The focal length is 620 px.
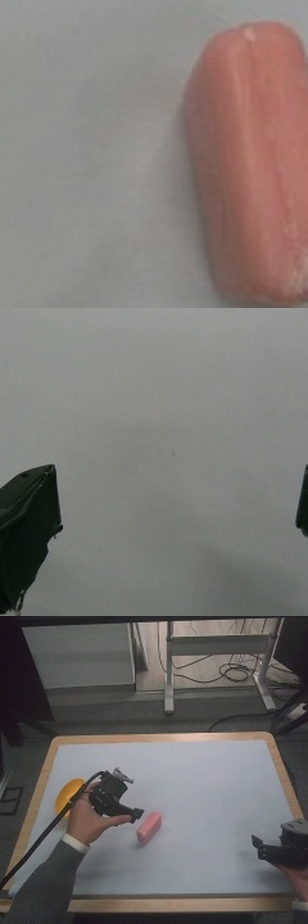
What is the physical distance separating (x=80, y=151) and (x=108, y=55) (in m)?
0.04

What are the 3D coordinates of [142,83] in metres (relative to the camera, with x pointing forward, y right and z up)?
(0.223, -0.005, 0.026)

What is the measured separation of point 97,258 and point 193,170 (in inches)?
1.79

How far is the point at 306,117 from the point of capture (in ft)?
0.56

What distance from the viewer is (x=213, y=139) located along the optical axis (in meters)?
0.18

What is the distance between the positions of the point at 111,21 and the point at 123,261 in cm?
8.8

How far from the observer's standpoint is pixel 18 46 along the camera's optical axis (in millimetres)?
222

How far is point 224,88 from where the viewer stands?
17.4 centimetres

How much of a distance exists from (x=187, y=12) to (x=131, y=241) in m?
0.09

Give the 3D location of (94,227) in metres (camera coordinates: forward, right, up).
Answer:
(0.209, -0.021, -0.025)

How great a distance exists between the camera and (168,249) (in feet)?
0.69

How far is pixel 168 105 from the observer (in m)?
0.22

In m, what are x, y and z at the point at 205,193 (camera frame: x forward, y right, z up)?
(0.200, 0.016, -0.013)

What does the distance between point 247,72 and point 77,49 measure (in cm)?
7.6

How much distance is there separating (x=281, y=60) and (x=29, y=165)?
0.09 meters

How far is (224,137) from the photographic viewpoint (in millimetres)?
173

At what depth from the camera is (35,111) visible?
0.22 metres

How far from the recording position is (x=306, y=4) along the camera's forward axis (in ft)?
0.78
